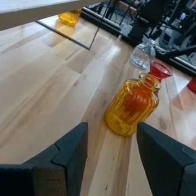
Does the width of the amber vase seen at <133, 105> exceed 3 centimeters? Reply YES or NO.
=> YES
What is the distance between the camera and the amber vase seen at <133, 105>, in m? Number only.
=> 0.25
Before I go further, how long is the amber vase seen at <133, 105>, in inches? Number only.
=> 4
